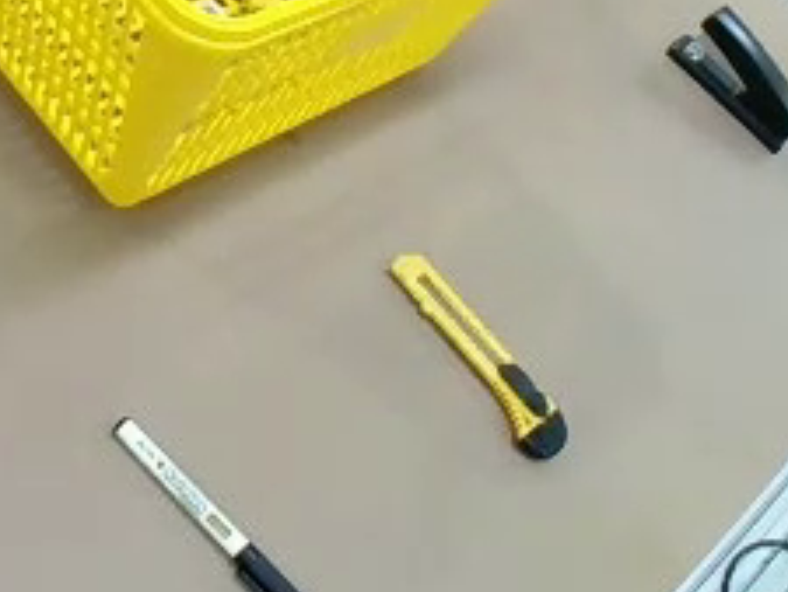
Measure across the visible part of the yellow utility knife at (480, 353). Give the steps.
Real span ~ 14.3 cm
Edge pixels: (408, 256), (555, 452)
Span in pixels = sqrt((555 - 408)**2 + (452 - 256)**2) = 245 px
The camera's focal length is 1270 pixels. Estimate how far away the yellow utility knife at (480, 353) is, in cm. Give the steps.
Depth = focal length * real span / span in pixels = 1270 * 14.3 / 245 = 74.1 cm
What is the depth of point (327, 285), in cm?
71.8
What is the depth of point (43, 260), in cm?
65.3
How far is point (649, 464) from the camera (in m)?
0.749
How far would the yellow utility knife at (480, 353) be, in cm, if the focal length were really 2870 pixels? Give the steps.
Depth = focal length * real span / span in pixels = 2870 * 14.3 / 245 = 167.5 cm
